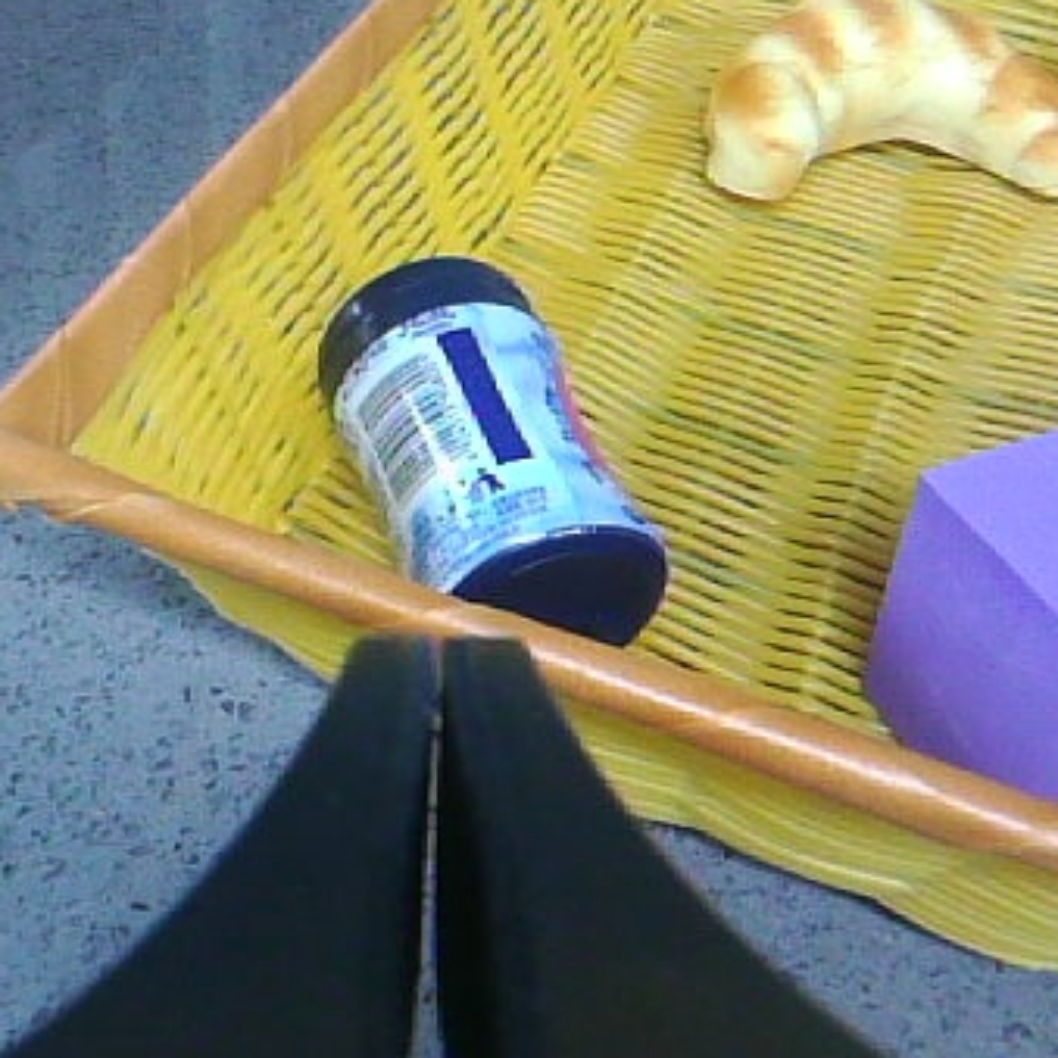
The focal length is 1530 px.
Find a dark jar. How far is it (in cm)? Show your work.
Location: (485, 450)
Opposite edges: (387, 522), (579, 418)
Size in the image = sqrt((579 - 387)^2 + (522 - 418)^2) = 218 px
Real size: about 4.0 cm
Depth = focal length * real size / size in the image = 1530 * 4.0 / 218 = 28.1 cm
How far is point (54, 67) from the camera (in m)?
0.464
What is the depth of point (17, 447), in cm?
23.0
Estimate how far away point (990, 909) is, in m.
0.241
